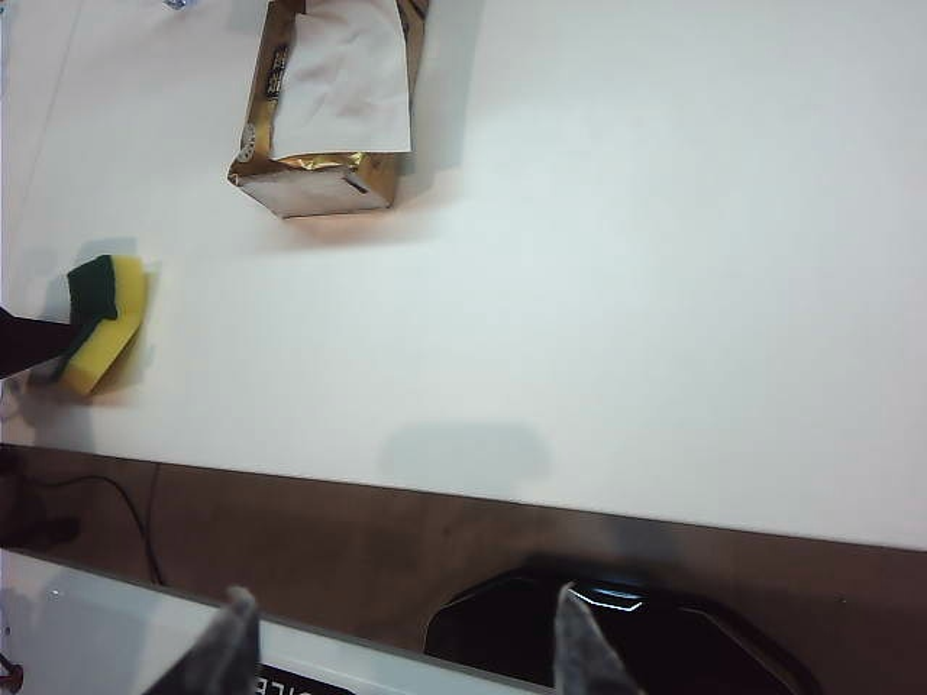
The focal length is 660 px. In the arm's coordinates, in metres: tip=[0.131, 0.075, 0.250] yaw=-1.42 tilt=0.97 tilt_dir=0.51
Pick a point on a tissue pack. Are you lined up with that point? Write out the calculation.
Tissue pack: at (300, 184)
Going straight down, the gripper lands at: (796, 580)
Offset right in the picture ≈ -0.213 m
Offset up in the picture ≈ 0.232 m
Picture right, in the arm's axes = (cos(yaw), sin(yaw)) = (cos(-1.42), sin(-1.42)) = (0.150, -0.989)
Picture up, in the arm's axes = (-sin(yaw), cos(yaw)) = (0.989, 0.150)
Move = offset right × picture right + offset up × picture up = -0.213 × (0.150, -0.989) + 0.232 × (0.989, 0.150) = (0.197, 0.245) m
Goal = tip + move = (0.131, 0.075) + (0.197, 0.245) = (0.328, 0.320) m
Length of the move = √(0.197² + 0.245²) = 0.314 m
Lined up (within 0.02 m)? 0.314 ≥ 0.02, so no
